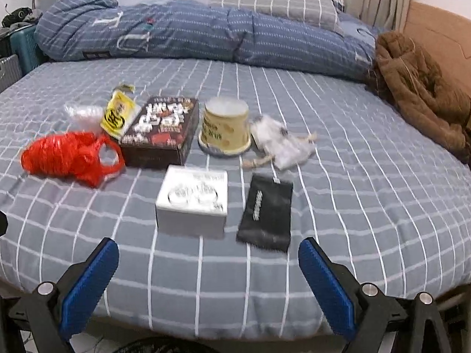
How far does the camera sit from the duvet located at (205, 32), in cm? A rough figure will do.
72 cm
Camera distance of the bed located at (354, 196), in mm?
304 mm
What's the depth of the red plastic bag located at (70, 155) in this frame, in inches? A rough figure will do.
11 in
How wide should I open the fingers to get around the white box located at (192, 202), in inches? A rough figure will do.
3 in
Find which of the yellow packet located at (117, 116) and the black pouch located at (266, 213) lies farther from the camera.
The yellow packet
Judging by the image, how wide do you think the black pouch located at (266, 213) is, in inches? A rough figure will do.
2 in
